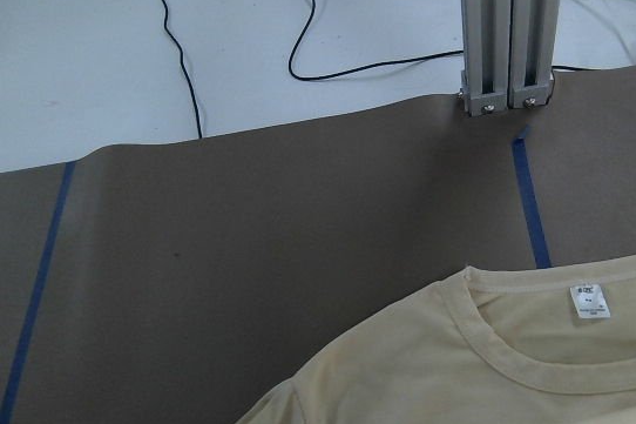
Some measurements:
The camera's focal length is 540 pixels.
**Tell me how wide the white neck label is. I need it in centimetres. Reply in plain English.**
The true width of the white neck label is 2.0 centimeters.

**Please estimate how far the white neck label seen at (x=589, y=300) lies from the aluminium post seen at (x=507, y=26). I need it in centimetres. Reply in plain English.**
The Euclidean distance from the white neck label to the aluminium post measures 19.1 centimeters.

